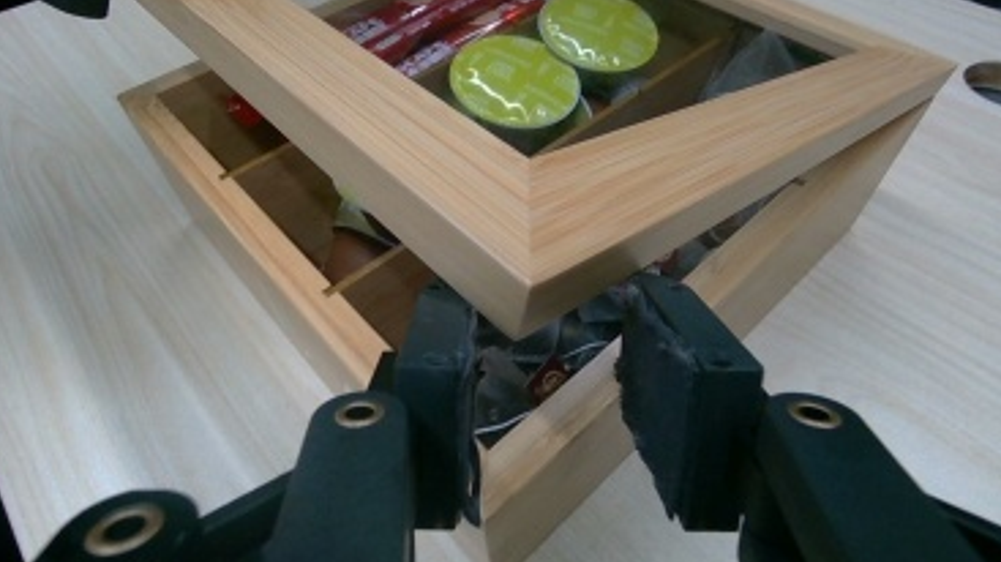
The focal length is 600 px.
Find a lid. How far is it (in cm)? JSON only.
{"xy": [598, 28], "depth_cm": 25.9}
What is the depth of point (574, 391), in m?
0.152
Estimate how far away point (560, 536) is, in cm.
20.1
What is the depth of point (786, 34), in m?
0.245
